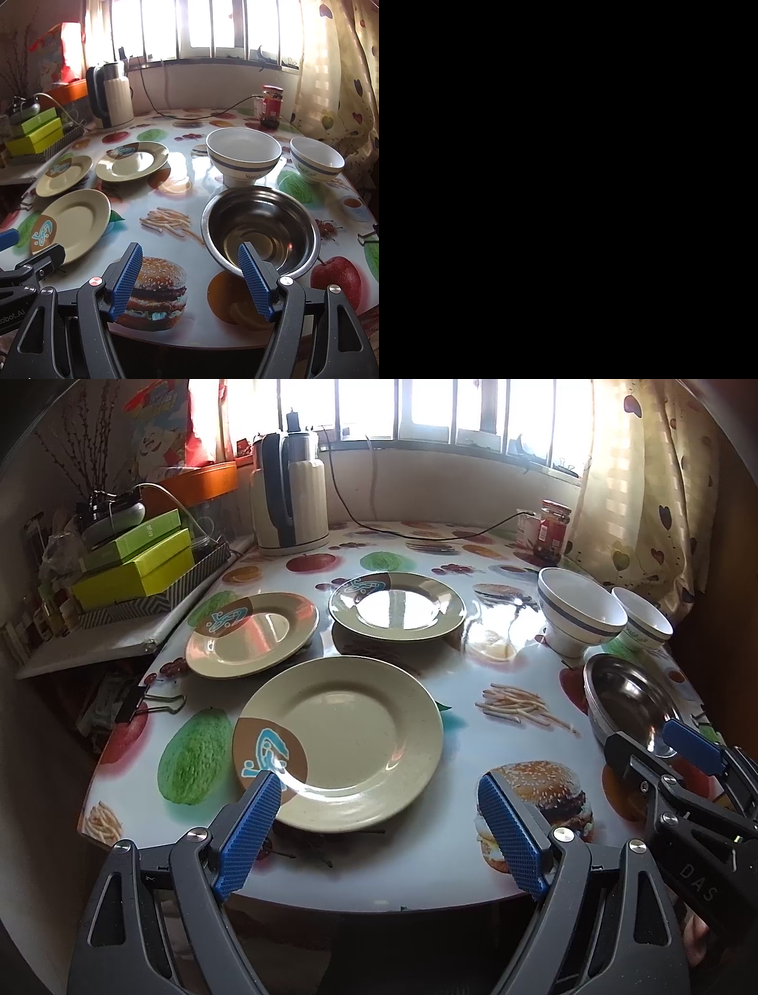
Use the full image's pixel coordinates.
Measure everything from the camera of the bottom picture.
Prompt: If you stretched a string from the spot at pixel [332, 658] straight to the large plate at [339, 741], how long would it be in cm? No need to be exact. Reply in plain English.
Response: Estimated: 8 cm.

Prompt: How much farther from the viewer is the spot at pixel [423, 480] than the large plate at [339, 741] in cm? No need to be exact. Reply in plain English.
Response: 36 cm more distance.

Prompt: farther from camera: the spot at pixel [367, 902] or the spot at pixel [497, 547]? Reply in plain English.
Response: The spot at pixel [497, 547] sits farther back.

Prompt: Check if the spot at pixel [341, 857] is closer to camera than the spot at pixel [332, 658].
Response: Yep

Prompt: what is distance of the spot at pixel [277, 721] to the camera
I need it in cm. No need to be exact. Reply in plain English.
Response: It's roughly 21 cm from the lens.

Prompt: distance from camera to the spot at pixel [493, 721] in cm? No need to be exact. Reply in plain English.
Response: 22 cm or so.

